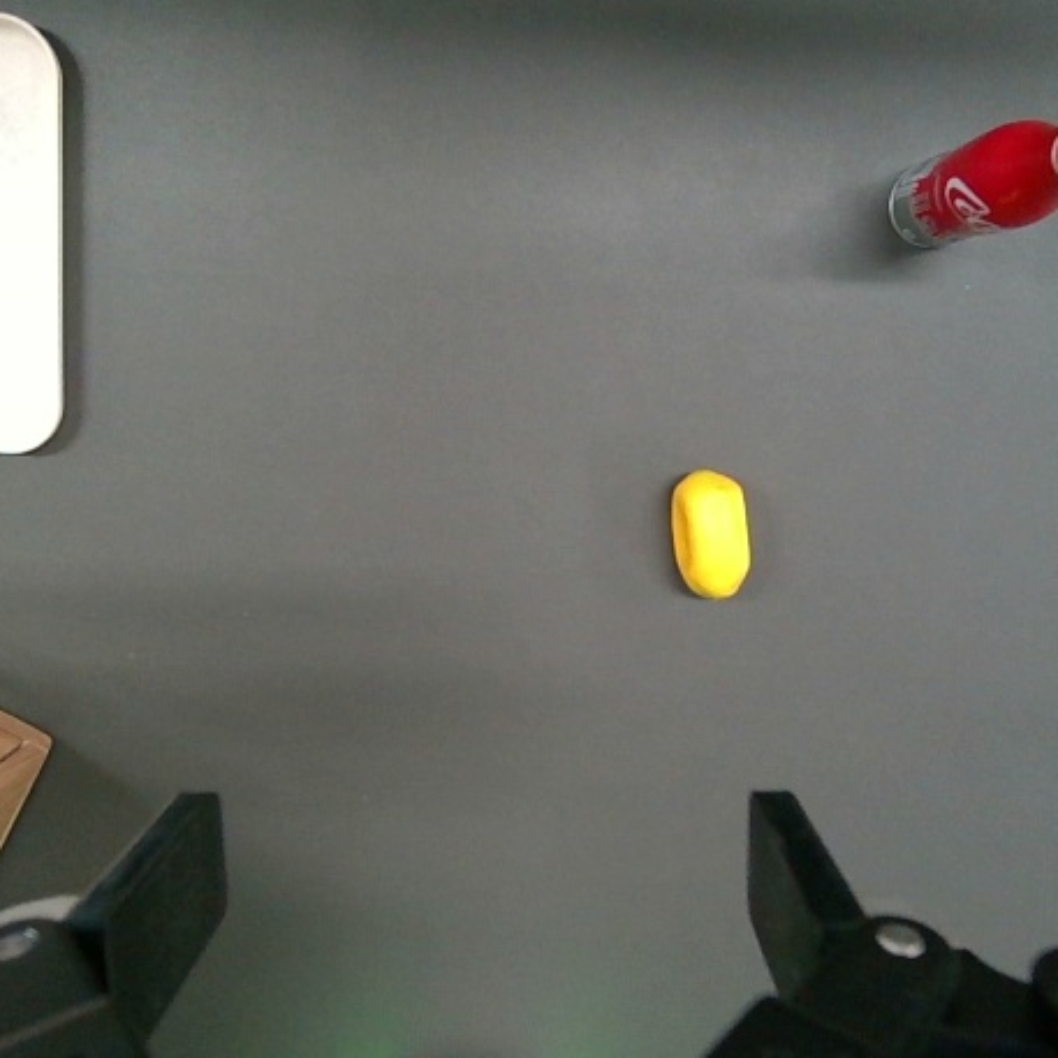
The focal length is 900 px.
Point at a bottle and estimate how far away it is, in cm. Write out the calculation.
Pixel: (1012, 177)
Endpoints: (995, 131), (1037, 219)
Span in the image = √((1037 - 995)² + (219 - 131)²) = 98 px
True span ≈ 5.0 cm
Depth = focal length × true span / span in the image = 900 × 5.0 / 98 = 45.9 cm
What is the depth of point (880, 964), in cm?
9.1
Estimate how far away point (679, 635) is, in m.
0.60
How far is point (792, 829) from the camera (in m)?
0.12
